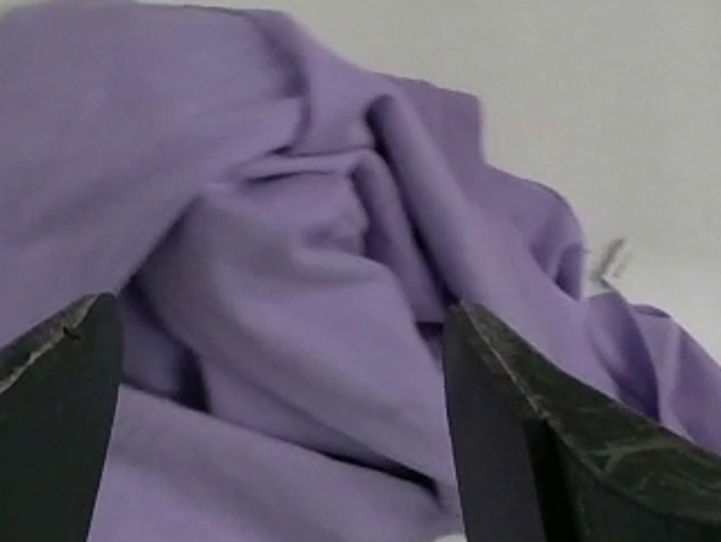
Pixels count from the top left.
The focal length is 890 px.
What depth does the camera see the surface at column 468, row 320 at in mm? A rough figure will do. 132 mm
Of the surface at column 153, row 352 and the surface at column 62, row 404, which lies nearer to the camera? the surface at column 62, row 404
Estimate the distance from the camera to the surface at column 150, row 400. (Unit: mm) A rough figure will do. 272 mm
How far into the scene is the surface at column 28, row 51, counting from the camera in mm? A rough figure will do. 275 mm
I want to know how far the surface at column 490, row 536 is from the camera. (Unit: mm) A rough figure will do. 109 mm
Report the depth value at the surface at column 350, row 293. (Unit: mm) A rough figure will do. 289 mm
